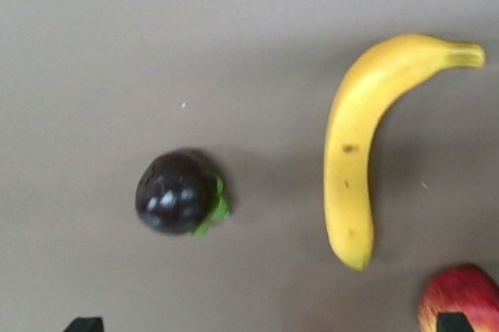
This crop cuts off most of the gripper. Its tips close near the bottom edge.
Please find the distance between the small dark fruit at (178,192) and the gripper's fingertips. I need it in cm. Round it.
approx. 25 centimeters

